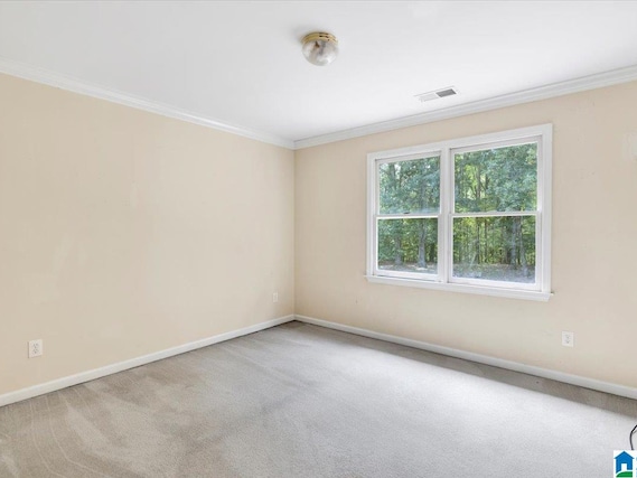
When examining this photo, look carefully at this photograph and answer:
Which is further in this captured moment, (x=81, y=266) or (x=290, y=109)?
(x=290, y=109)

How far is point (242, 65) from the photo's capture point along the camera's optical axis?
252cm

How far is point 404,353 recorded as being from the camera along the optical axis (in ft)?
11.5

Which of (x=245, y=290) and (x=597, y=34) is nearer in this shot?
(x=597, y=34)

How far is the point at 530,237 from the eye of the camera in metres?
3.01

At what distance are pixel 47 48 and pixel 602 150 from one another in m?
4.05

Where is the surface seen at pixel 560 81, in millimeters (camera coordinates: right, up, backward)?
(1949, 1270, -2709)

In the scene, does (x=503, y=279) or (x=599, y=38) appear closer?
(x=599, y=38)

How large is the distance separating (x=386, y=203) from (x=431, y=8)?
2309mm

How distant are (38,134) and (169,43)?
130cm

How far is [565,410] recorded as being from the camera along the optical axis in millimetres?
2358

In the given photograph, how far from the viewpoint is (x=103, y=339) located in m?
2.99

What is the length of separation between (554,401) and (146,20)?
3.71m

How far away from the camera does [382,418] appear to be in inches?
90.8

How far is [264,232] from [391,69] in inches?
98.3

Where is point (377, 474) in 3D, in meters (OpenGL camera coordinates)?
(0.31, -1.22, -1.77)

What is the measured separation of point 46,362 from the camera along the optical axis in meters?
2.68

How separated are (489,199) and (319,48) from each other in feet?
6.94

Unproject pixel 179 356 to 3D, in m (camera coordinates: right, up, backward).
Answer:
(-1.38, -1.17, -3.45)

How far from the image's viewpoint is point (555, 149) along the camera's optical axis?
2800mm

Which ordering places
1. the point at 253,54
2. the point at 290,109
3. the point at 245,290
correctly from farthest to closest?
the point at 245,290
the point at 290,109
the point at 253,54

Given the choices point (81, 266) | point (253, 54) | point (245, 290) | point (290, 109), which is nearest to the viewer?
point (253, 54)

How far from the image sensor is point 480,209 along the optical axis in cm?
328
